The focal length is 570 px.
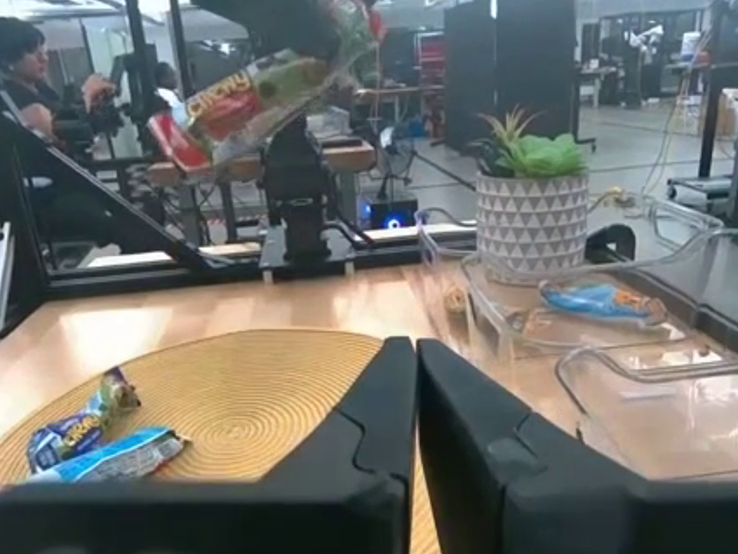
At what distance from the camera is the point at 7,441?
0.433m

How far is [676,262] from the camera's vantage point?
557 mm

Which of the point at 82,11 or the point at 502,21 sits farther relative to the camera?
the point at 502,21

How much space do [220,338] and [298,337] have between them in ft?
0.274

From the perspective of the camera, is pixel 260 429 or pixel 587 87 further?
pixel 587 87

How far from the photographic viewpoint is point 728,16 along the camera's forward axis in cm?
340.4

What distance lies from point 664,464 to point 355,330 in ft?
1.009

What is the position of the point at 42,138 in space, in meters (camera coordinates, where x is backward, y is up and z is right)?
(-0.684, 0.170, -0.401)

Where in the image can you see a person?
(25,65)

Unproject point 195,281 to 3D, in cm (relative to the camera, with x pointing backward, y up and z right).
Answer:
(-75.2, -0.6, -23.2)

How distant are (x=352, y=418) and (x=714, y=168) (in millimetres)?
5413

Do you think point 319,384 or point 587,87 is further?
point 587,87

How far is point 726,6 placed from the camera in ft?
11.138

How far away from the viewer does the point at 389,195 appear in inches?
118.55

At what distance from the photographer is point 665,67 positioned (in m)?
4.936

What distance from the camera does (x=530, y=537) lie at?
5.1cm

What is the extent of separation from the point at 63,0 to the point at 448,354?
5.155 m

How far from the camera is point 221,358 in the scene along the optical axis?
542mm
